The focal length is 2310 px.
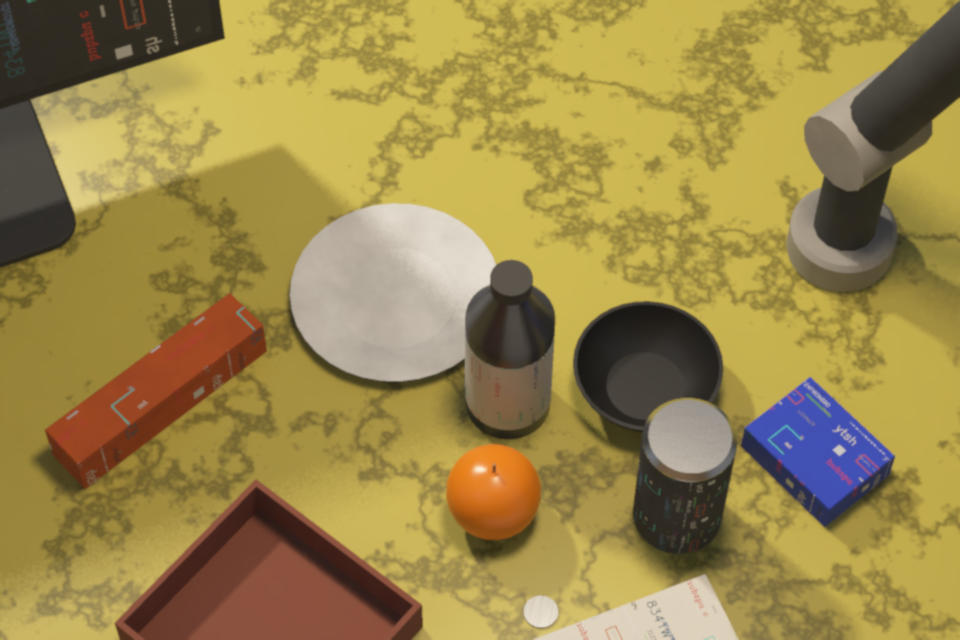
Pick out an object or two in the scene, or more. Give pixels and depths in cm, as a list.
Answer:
- coin [540, 612]: 166.1 cm
- can [683, 475]: 158.6 cm

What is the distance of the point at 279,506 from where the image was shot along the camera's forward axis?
1.670m

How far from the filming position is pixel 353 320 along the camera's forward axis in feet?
5.868

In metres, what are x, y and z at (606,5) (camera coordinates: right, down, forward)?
(0.107, -0.267, 1.960)

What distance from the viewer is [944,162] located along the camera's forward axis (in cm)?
187.5

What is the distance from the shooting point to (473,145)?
188.2 cm

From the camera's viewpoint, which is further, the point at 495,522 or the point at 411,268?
the point at 411,268

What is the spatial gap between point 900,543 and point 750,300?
232 mm

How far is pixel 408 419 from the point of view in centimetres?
174.7

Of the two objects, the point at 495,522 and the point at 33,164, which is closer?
the point at 495,522

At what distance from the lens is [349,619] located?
1656mm

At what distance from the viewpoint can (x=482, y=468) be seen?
1653 mm

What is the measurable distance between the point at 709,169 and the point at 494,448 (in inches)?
13.52

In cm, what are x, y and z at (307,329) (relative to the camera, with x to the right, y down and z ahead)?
(-13.2, 0.7, 177.2)

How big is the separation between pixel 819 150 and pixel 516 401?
0.289 metres

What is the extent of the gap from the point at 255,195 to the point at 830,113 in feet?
1.558

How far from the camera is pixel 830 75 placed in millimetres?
1921
